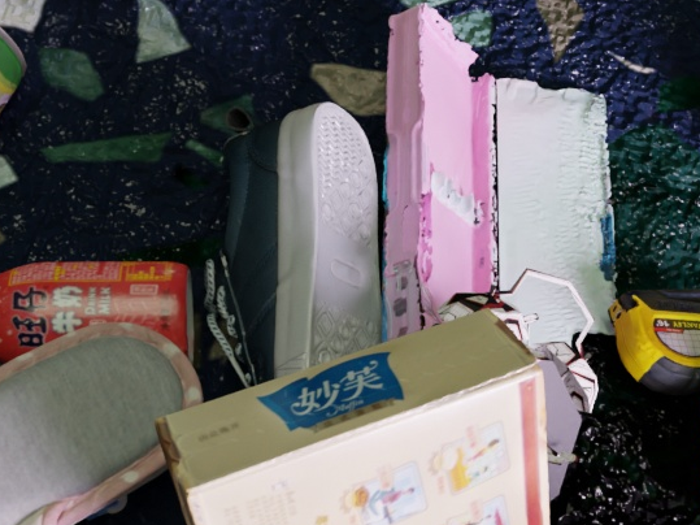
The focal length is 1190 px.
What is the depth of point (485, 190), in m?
0.684
